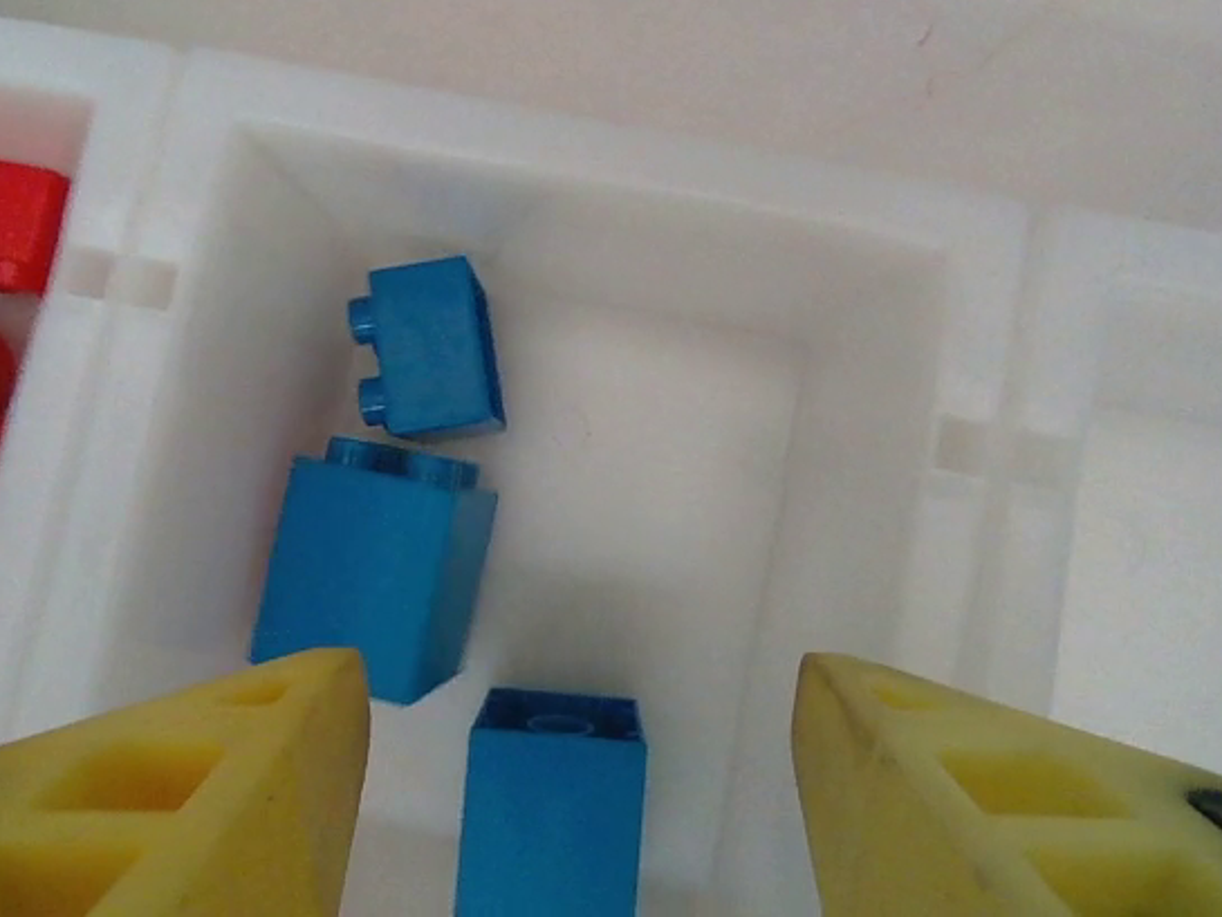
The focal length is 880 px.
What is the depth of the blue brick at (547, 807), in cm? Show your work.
Physical size ≈ 3.1 cm
Edge pixels: (466, 801), (642, 814)
Apparent size = √((642 - 466)² + (814 - 801)²) = 176 px
Depth = focal length · physical size / apparent size = 880 · 3.1 / 176 = 15.5 cm
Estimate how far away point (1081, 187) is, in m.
0.199
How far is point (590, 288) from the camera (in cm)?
18.2
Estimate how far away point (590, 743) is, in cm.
15.5
